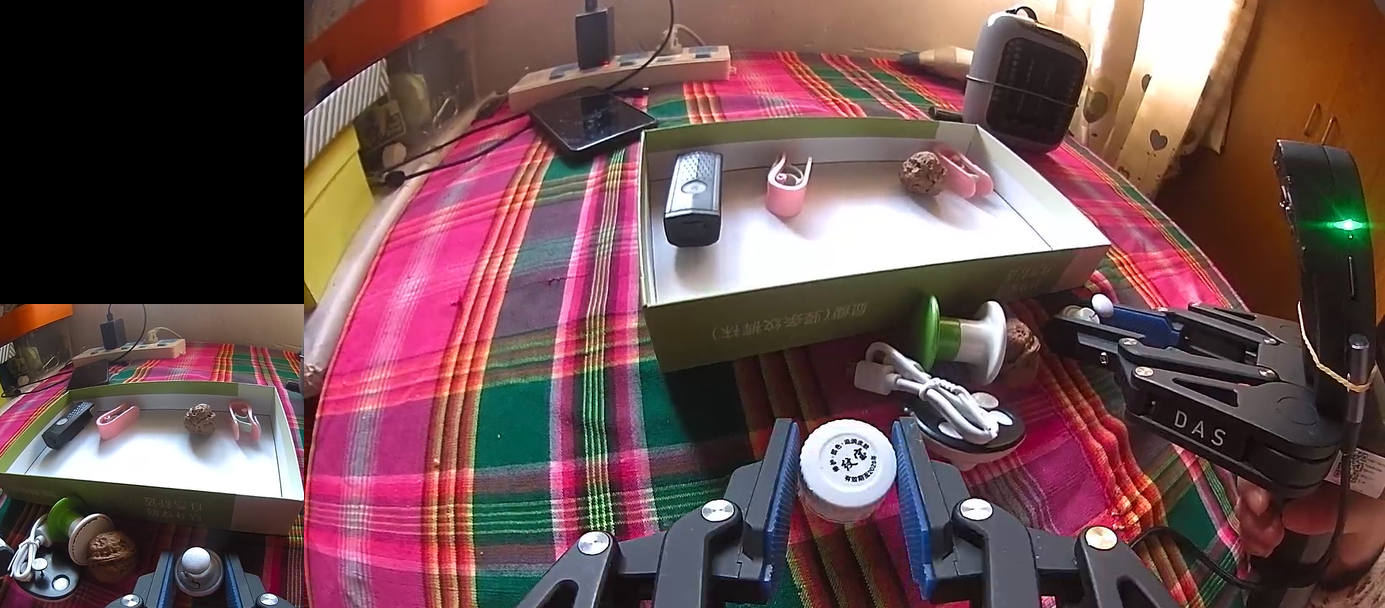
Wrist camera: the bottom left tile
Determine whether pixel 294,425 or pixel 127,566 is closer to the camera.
pixel 127,566
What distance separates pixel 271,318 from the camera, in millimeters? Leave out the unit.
432
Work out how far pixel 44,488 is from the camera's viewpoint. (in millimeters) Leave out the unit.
157
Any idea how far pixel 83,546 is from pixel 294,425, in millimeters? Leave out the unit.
223
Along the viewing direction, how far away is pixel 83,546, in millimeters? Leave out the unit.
117
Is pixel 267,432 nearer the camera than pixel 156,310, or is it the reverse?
pixel 267,432
